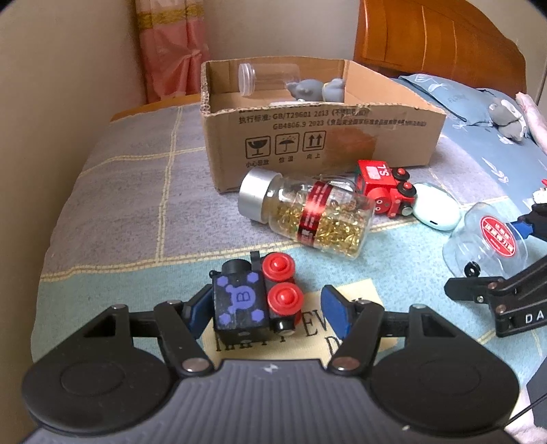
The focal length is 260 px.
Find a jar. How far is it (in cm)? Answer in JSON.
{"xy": [323, 216], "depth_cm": 15.8}
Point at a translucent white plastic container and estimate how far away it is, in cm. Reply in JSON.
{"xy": [255, 76], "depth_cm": 32.0}
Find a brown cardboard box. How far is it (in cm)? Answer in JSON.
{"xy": [382, 121], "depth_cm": 19.9}
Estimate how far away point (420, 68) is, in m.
0.912
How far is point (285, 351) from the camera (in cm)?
13.7
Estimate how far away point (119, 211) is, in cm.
20.5
